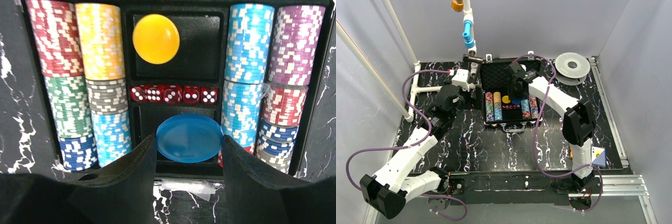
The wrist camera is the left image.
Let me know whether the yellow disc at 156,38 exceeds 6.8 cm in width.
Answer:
No.
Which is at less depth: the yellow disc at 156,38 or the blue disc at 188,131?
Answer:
The blue disc.
